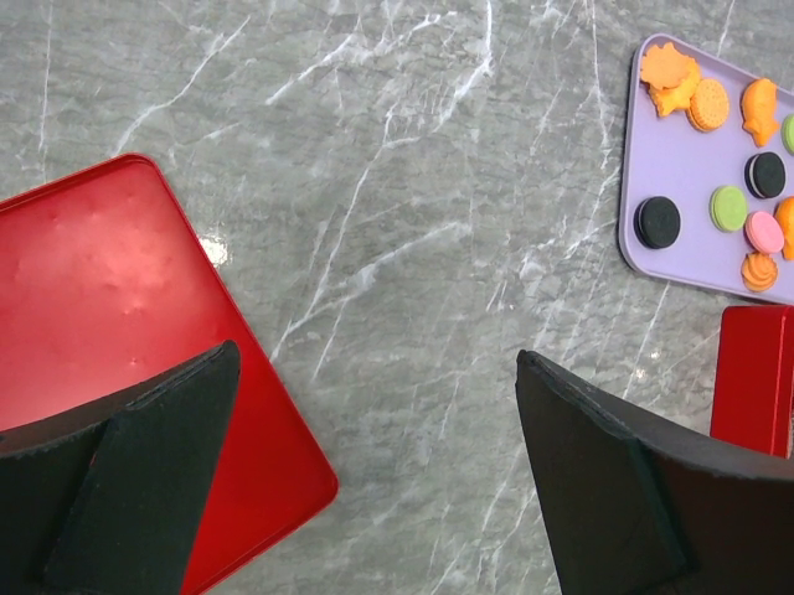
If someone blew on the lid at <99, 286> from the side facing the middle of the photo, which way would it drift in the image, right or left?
Left
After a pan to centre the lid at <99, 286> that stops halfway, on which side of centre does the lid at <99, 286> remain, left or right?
Left
